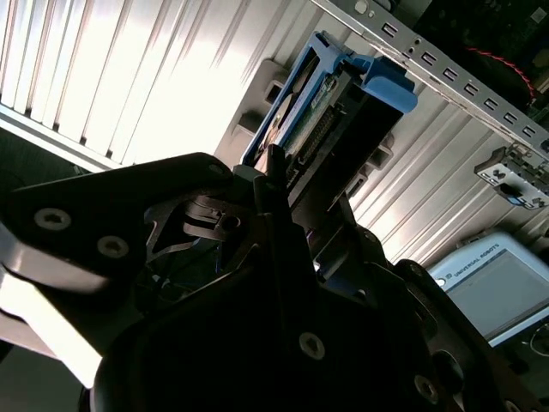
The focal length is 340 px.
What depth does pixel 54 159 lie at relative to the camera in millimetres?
1445

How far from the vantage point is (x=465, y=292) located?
564mm

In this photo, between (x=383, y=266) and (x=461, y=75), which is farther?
(x=461, y=75)

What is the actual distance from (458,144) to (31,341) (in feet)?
1.692

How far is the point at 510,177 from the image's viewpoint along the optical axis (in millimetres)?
346

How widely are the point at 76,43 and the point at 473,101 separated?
0.453m

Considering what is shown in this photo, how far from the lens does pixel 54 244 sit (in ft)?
0.212

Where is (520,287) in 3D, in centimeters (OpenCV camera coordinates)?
(41.2, 13.9, 56.0)

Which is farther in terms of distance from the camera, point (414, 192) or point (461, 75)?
point (414, 192)

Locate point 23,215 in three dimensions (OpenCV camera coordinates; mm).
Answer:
(-49, 2, 66)

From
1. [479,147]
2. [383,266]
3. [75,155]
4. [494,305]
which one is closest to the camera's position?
[383,266]

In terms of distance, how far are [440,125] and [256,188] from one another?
42.7 cm

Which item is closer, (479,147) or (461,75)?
(461,75)

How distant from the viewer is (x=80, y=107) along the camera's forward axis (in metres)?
0.466

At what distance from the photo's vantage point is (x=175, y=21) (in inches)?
15.97

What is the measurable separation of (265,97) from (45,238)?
1.213 feet

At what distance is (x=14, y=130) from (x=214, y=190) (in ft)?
1.739

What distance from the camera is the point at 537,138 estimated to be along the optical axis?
283 mm

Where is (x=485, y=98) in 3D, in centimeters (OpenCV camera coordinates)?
(17.0, -8.5, 26.8)

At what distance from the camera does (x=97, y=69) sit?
439 mm

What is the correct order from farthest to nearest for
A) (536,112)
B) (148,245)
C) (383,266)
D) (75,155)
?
(75,155)
(536,112)
(383,266)
(148,245)

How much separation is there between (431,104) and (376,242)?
15.23 inches

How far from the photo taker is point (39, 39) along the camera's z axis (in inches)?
16.63
